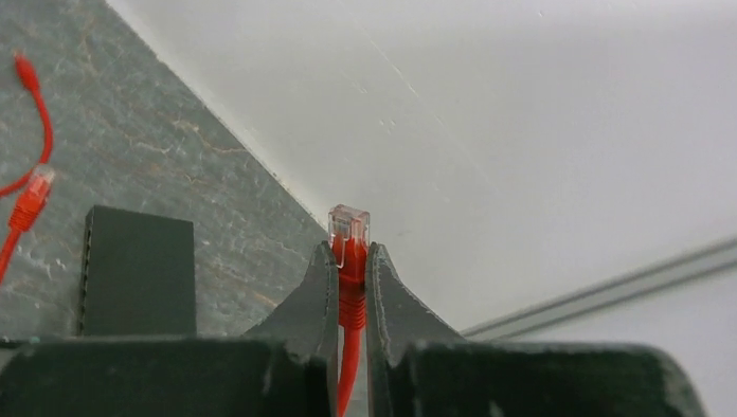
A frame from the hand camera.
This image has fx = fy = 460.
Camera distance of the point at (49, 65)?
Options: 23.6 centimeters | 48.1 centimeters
48.1 centimeters
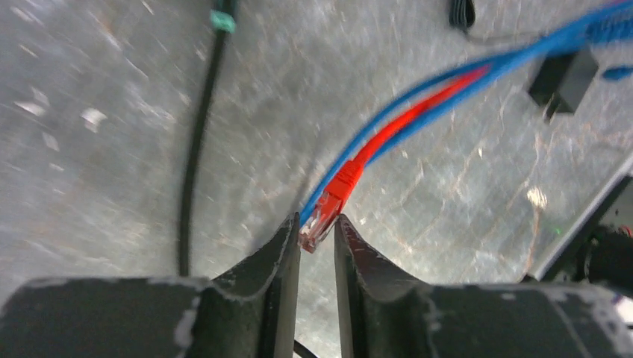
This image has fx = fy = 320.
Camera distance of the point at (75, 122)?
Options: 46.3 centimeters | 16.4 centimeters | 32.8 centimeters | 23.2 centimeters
16.4 centimeters
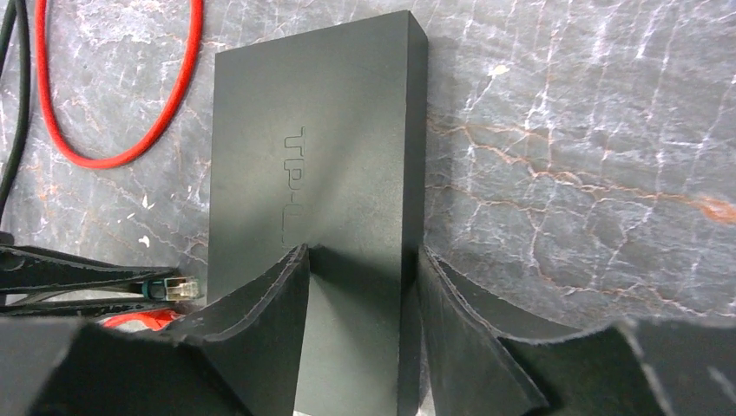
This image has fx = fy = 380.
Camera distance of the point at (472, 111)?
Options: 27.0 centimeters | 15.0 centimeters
15.0 centimeters
